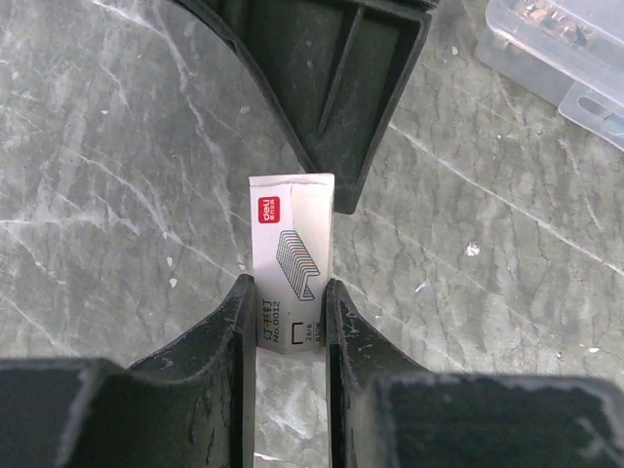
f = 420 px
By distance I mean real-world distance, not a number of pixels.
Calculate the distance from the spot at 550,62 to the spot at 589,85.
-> 1.7 cm
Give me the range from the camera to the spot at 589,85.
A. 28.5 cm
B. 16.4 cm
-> B. 16.4 cm
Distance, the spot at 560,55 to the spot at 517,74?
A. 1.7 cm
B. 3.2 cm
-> B. 3.2 cm
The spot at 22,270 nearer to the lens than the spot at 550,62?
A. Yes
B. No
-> B. No
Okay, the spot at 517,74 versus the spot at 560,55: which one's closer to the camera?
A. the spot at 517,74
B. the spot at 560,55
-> B. the spot at 560,55
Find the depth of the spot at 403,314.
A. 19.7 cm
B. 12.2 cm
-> A. 19.7 cm
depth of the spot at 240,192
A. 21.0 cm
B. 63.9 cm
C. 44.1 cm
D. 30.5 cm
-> A. 21.0 cm
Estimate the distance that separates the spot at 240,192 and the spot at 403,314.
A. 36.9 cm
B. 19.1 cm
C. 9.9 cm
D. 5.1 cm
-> C. 9.9 cm
